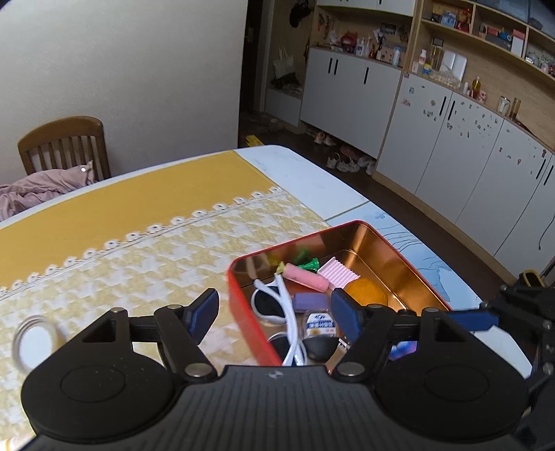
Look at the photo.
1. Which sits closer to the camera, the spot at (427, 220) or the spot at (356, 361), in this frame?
The spot at (356, 361) is nearer the lens.
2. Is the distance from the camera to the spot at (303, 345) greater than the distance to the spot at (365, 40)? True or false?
False.
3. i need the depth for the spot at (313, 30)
The depth is 1.93 m.
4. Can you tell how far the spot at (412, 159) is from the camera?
Roughly 1.71 m.
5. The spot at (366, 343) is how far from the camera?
It's 0.07 m away.
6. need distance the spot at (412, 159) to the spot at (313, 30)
approx 1.55 m
